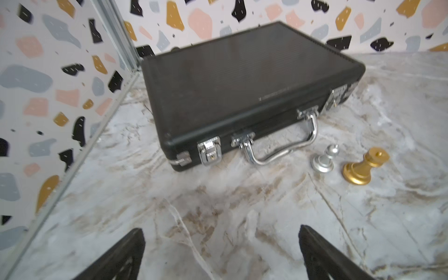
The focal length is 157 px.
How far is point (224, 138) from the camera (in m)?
0.19
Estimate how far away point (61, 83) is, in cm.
27.8
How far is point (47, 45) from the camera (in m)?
0.26
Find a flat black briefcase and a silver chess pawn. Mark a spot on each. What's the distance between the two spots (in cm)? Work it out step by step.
Flat black briefcase: pixel (242, 84), depth ≈ 21.1 cm
Silver chess pawn: pixel (324, 161), depth ≈ 19.5 cm
Offset across the image ≈ 13.8 cm
Depth offset = 21.1 − 19.5 = 1.6 cm
Distance = √(offset across the image² + depth offset²) = √(13.8² + 1.6²) = 13.9 cm
